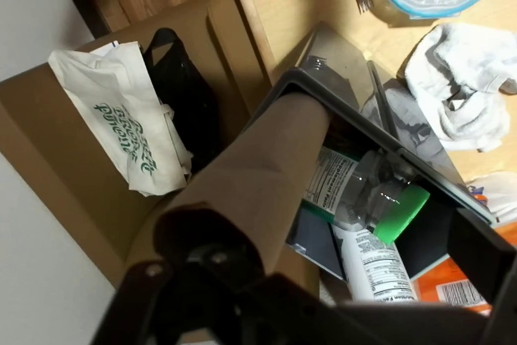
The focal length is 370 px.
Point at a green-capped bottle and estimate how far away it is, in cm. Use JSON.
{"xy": [402, 213], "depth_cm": 30.8}
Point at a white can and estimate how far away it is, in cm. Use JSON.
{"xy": [377, 264], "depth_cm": 29.6}
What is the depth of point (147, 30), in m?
0.914
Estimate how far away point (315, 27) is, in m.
0.565
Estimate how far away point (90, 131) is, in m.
1.069
